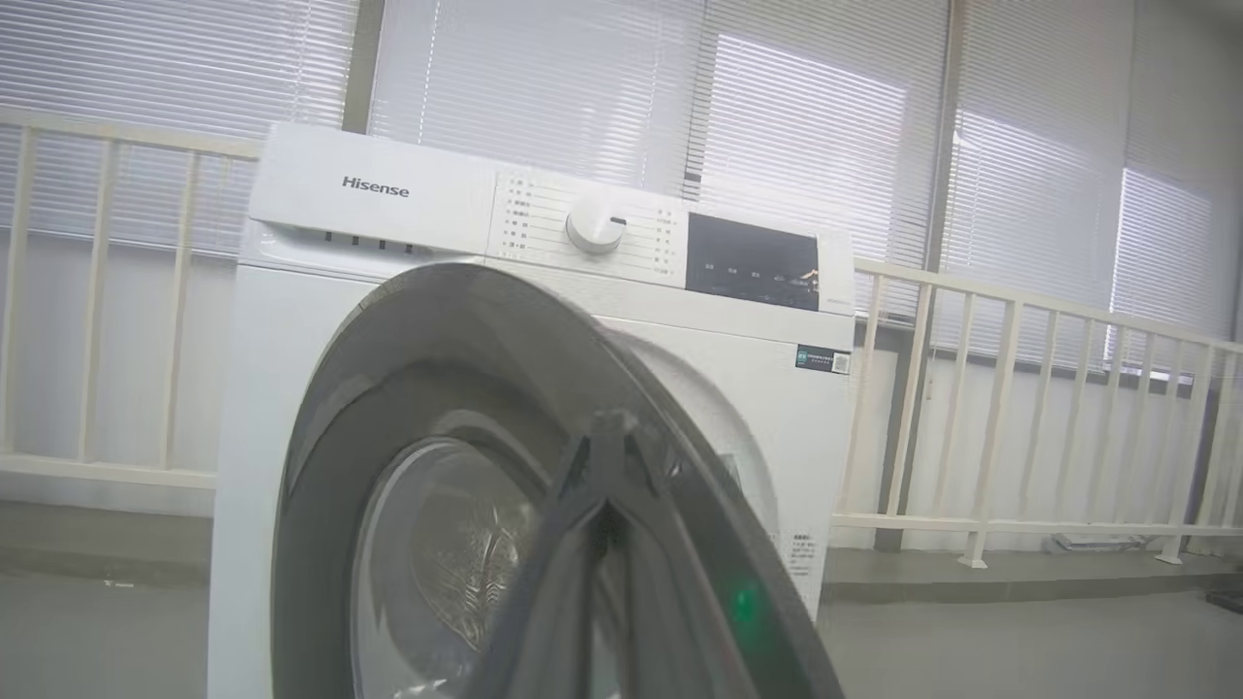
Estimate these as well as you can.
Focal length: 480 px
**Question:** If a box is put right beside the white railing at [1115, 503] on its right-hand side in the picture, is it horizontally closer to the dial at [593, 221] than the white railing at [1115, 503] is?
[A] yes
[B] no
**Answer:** [B] no

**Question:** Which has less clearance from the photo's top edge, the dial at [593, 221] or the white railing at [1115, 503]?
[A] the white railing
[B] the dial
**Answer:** [B] the dial

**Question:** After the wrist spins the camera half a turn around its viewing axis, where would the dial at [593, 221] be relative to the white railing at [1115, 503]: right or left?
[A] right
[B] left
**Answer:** [A] right

